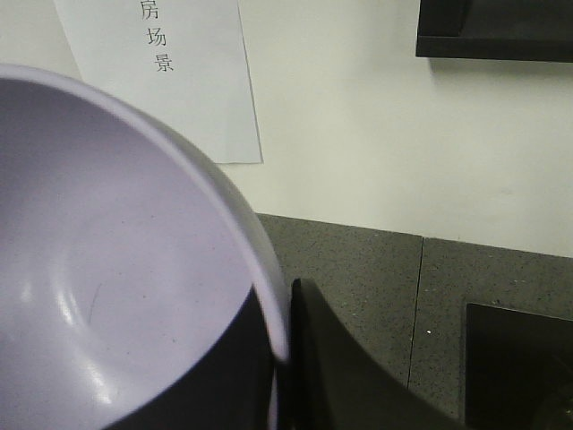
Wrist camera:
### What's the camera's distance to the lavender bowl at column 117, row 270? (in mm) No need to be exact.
Close to 152 millimeters.

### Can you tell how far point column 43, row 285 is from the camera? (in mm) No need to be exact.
Roughly 157 millimeters.

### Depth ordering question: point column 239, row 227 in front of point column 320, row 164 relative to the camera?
Yep.

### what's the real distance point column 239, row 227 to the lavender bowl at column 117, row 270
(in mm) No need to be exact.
I'd say 78 millimeters.

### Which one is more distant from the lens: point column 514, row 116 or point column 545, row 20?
point column 514, row 116

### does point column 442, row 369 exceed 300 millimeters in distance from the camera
Yep.

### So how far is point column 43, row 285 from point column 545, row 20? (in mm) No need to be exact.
About 413 millimeters apart.

